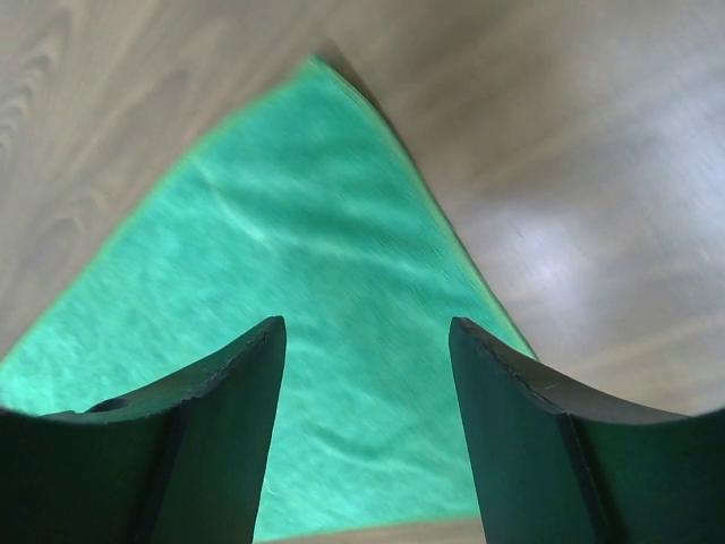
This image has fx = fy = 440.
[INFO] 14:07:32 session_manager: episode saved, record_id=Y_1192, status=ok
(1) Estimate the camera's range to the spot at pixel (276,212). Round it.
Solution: It's 24 cm away.
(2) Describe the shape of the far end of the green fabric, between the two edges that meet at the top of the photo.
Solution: It comes to a pointed corner.
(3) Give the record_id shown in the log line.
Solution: Y_1192
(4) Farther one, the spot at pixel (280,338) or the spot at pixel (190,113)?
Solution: I think the spot at pixel (190,113).
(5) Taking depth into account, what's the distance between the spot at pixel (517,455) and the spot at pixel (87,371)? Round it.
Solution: Roughly 44 cm.
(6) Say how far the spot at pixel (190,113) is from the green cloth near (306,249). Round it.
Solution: Around 9 cm, point to point.
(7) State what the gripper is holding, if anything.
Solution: Nothing, the jaws are open
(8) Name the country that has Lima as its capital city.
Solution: Lima is the capital city of Peru.
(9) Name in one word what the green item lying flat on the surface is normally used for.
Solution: Cleaning
